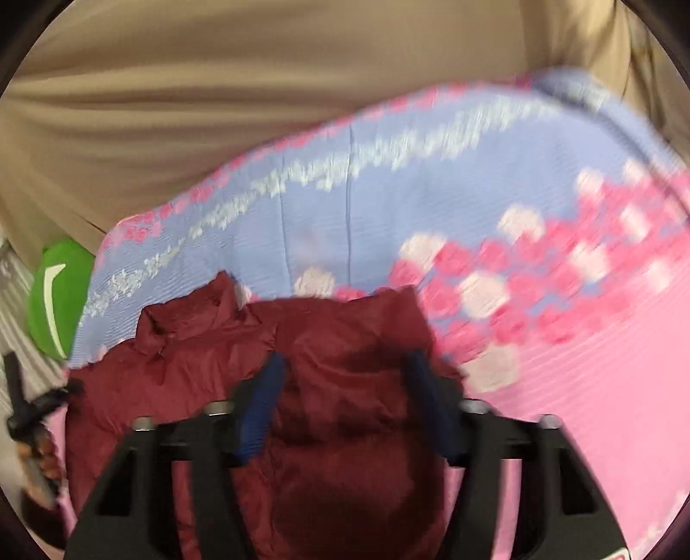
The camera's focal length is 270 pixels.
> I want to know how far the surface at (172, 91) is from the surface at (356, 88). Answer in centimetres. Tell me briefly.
The surface at (172, 91) and the surface at (356, 88) are 27.6 cm apart.
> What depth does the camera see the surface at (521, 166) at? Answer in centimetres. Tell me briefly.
The camera sees the surface at (521, 166) at a depth of 20.0 cm.
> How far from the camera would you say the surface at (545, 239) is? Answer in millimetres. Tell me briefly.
Seen from the camera, the surface at (545, 239) lies at a depth of 167 mm.
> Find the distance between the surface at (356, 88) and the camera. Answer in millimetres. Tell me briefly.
Measured from the camera, the surface at (356, 88) is 312 mm away.
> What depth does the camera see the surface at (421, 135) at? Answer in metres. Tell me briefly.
The camera sees the surface at (421, 135) at a depth of 0.270 m.
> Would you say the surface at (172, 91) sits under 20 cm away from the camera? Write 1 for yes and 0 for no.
0
